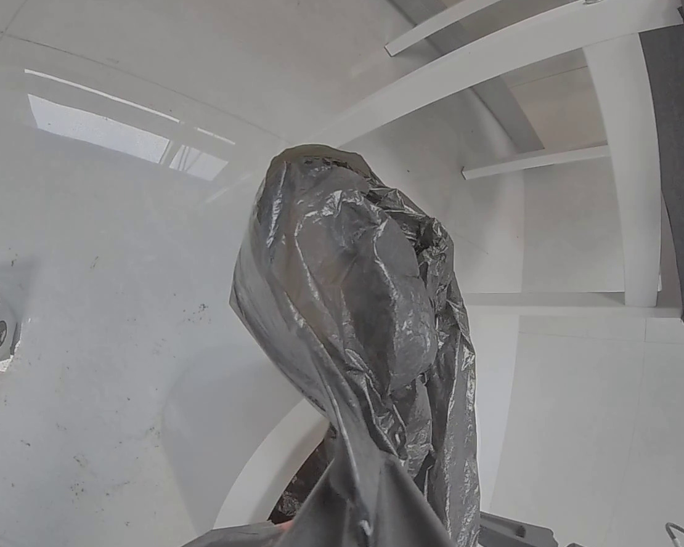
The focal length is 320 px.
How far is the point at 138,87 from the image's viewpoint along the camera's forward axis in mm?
285

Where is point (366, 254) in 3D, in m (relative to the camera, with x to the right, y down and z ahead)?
(0.007, -0.005, 0.084)

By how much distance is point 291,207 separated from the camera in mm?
86

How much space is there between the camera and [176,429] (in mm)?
304

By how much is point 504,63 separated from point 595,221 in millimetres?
923

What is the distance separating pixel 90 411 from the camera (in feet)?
0.81

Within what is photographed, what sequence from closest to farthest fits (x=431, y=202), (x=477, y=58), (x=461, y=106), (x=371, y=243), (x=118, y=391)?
(x=371, y=243), (x=477, y=58), (x=118, y=391), (x=431, y=202), (x=461, y=106)

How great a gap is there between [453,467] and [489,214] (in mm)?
818

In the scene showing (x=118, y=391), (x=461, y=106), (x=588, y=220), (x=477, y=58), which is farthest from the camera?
(x=588, y=220)

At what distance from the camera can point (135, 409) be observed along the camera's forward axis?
278 millimetres

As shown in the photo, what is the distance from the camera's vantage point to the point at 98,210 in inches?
10.47

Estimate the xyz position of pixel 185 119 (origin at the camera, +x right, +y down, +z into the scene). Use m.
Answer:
(-0.178, -0.174, 0.321)

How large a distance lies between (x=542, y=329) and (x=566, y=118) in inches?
25.08

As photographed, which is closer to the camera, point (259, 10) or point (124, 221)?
point (124, 221)

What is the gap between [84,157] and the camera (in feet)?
0.83

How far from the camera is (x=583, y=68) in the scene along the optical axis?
0.54 meters

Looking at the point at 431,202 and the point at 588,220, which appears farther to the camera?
the point at 588,220

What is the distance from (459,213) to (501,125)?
17.81 inches

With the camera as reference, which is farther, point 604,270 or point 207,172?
point 604,270

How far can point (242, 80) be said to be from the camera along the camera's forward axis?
36.5 cm

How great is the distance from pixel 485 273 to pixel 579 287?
0.36 m

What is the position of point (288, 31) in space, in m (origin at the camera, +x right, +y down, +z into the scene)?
(-0.084, -0.361, 0.408)

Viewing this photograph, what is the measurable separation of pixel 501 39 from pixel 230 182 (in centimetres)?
30.6
